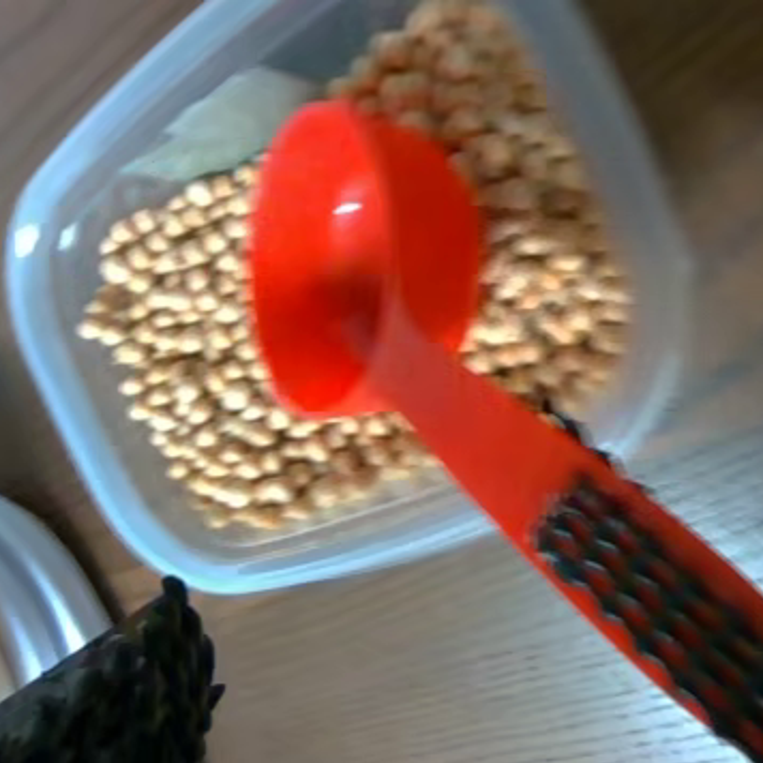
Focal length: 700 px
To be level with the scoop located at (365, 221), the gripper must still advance 7.9 centimetres.
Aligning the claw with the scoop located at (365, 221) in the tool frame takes 2.3 centimetres left and 4.0 centimetres up.
